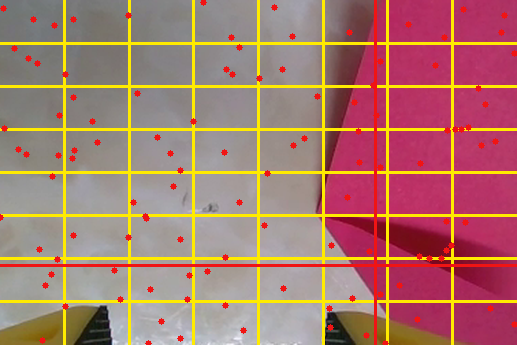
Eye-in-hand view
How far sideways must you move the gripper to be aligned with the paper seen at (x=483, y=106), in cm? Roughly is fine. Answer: 9 to the right
